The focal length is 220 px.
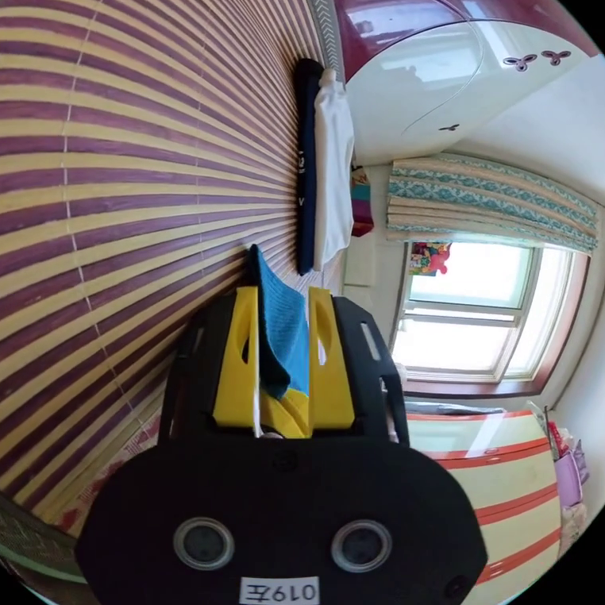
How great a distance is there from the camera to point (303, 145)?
29.2 cm

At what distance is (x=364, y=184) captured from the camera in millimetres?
1498

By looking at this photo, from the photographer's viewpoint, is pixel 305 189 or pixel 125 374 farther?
pixel 305 189

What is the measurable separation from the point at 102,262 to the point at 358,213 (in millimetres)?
1728

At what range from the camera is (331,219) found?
0.437m

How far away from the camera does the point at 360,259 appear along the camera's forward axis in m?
1.713

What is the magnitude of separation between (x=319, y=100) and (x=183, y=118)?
0.284 meters

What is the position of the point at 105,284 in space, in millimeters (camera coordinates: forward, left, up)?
(64, 75, 6)

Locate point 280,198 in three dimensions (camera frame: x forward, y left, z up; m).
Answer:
(0.260, 0.026, 0.131)

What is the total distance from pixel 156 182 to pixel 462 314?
251.3 centimetres

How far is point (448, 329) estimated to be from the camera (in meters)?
2.045

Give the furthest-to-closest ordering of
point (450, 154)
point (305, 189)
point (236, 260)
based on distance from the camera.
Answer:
point (450, 154) > point (305, 189) > point (236, 260)

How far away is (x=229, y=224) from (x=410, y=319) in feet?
6.778

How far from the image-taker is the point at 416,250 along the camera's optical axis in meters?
1.691

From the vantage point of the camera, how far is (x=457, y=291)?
1.852 m

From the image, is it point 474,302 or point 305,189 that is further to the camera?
point 474,302

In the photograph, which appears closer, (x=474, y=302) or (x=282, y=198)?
(x=282, y=198)

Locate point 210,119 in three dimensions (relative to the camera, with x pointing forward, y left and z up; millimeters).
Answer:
(99, 54, 111)

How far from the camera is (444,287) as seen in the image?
186.3 centimetres

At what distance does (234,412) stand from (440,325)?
8.072 ft

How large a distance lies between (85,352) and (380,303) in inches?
75.66

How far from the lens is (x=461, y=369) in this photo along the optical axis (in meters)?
2.153

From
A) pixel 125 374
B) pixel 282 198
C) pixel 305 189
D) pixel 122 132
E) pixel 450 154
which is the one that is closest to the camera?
pixel 122 132
